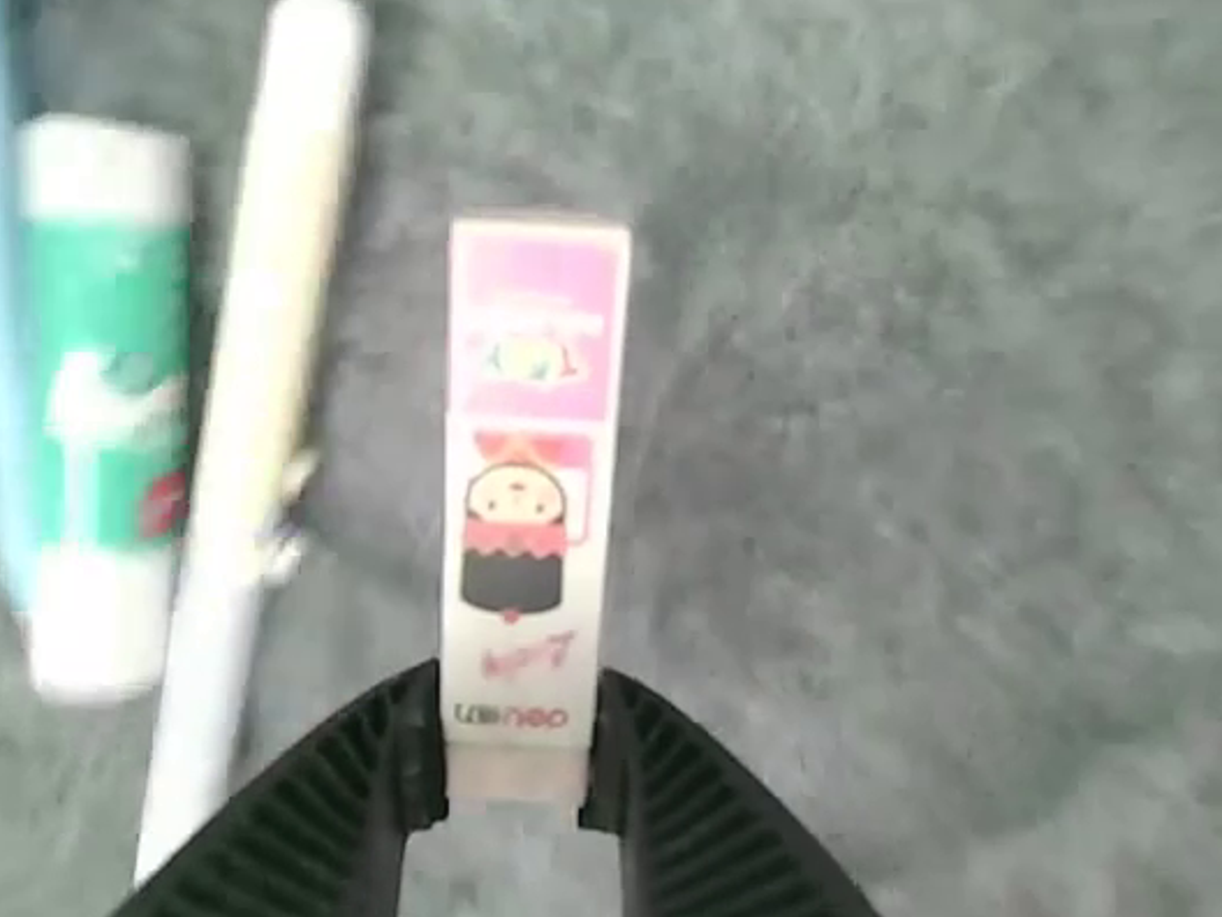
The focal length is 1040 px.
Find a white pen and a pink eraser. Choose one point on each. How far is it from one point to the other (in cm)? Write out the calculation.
White pen: at (262, 329), depth ≈ 15.3 cm
Pink eraser: at (540, 445), depth ≈ 11.5 cm
Offset across the image ≈ 4.7 cm
Depth offset = 15.3 - 11.5 = 3.8 cm
Straight-line distance = √(offset across the image² + depth offset²) = √(4.7² + 3.8²) = 6.0 cm
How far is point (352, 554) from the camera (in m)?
0.176
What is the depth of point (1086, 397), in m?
0.172
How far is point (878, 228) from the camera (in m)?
0.164
